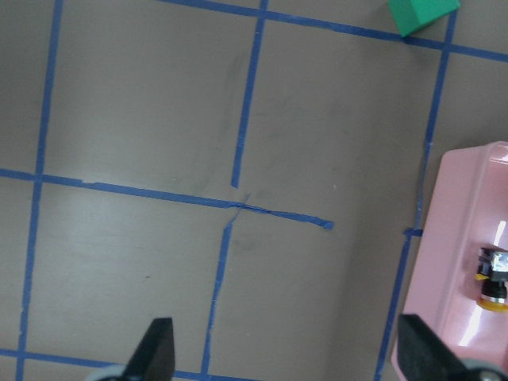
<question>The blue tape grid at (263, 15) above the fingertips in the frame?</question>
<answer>Yes.</answer>
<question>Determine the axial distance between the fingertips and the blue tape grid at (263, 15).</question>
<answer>Along the tool axis, the blue tape grid at (263, 15) sits beyond the tool tip by 0.311 m.</answer>
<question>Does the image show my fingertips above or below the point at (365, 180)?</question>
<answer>The fingertips appear below the point at (365, 180) in the image.</answer>
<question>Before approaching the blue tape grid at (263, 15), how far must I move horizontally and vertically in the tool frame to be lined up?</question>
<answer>To center the blue tape grid at (263, 15) on the tool axis, the gripper moves 0.005 m to the left and 0.240 m up.</answer>
